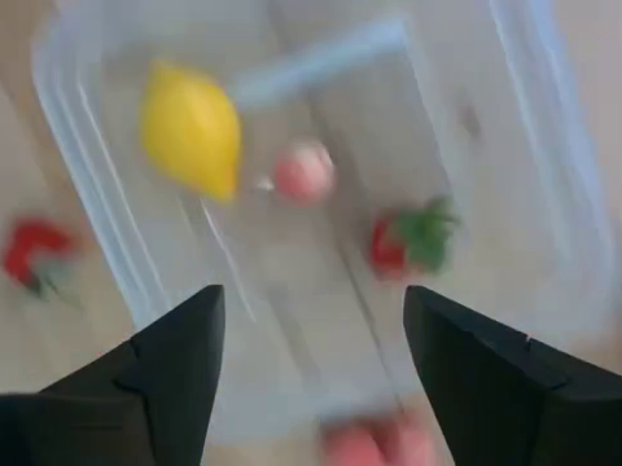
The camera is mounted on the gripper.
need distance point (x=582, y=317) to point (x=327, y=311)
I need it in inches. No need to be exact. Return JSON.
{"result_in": 5}

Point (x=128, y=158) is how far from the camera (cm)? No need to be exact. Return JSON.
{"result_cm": 22}

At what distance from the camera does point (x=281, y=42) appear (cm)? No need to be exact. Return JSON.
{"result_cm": 21}

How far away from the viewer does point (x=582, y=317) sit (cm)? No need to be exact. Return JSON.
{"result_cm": 22}

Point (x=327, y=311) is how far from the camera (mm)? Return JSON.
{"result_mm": 226}

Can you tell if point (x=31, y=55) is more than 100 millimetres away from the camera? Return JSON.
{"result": true}

